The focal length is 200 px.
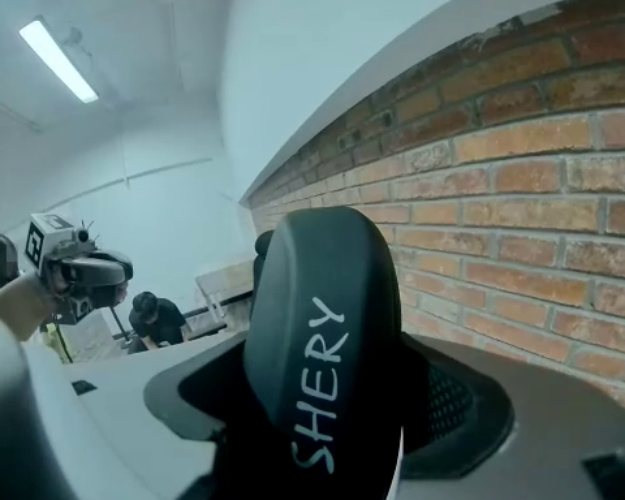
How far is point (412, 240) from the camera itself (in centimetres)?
45.2

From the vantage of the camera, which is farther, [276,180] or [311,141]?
[276,180]

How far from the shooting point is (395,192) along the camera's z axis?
17.89 inches

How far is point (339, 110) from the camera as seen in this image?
0.426 m

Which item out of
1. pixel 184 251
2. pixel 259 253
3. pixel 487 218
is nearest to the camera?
pixel 487 218

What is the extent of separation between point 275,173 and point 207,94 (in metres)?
2.310

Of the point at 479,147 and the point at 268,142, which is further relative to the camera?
the point at 268,142

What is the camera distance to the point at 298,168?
90.1 cm

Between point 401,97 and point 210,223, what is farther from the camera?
point 210,223

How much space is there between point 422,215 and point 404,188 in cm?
7.9

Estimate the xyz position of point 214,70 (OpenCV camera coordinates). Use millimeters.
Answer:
(-1244, -2190, 1764)

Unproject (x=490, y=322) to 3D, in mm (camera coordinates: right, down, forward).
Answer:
(362, 154, 309)

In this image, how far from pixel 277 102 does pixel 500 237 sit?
0.724m

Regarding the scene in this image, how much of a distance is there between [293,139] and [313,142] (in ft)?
0.470

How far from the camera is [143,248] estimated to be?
85.50 inches

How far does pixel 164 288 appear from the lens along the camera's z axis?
2338mm

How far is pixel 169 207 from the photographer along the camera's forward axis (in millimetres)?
2252

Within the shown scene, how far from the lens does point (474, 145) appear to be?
0.254 meters

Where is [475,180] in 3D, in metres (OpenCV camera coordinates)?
(0.290, -0.121, 0.275)

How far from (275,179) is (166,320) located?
62.42 inches

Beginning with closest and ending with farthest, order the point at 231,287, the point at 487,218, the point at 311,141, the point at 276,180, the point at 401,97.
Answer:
the point at 487,218
the point at 401,97
the point at 311,141
the point at 276,180
the point at 231,287

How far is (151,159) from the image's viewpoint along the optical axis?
80.61 inches

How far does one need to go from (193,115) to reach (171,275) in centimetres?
221.5
